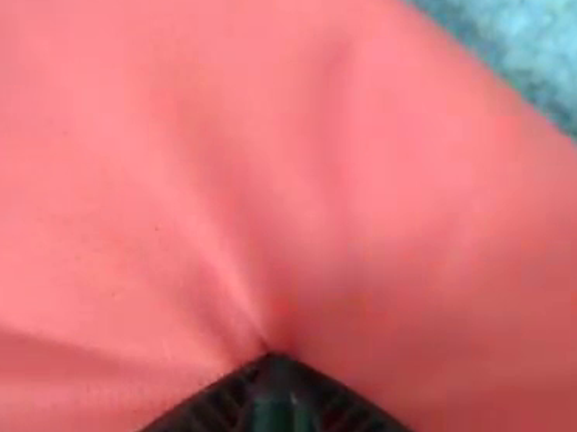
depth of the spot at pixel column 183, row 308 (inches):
4.4
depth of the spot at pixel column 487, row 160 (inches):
3.9
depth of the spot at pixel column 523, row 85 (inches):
4.0
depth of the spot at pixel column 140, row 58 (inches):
4.0
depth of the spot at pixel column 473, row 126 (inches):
3.9
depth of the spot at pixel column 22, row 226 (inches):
4.3
